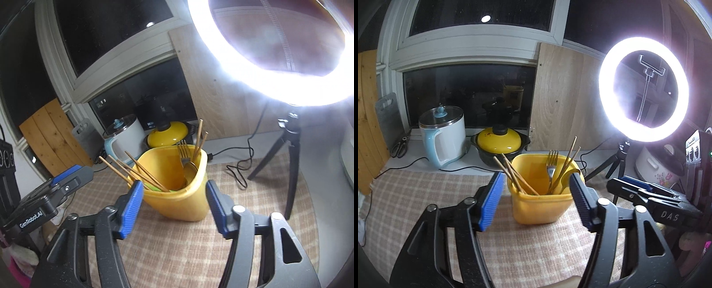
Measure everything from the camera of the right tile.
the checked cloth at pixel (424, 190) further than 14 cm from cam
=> yes
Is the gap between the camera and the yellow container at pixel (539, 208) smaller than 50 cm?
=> yes
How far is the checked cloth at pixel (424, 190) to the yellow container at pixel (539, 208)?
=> 33.0 cm
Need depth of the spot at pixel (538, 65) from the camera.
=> 40.4 cm
